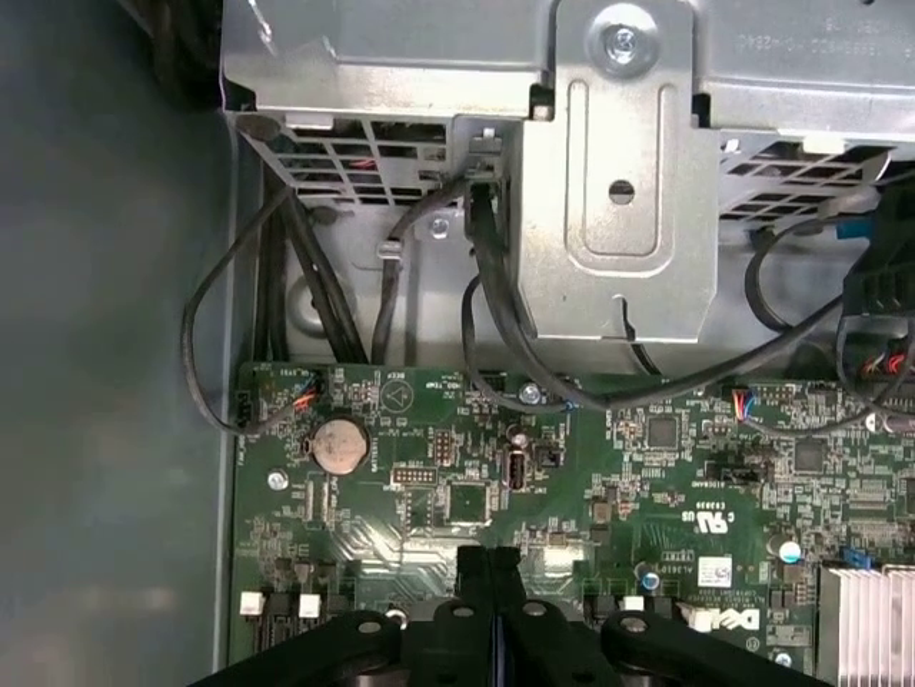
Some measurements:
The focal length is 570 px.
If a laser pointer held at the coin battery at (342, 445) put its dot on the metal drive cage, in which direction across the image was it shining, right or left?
right

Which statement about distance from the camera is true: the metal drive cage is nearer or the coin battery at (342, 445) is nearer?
the metal drive cage is nearer

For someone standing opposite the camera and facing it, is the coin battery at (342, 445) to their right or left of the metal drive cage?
right

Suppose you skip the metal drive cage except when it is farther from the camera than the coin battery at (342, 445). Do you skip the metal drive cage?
yes

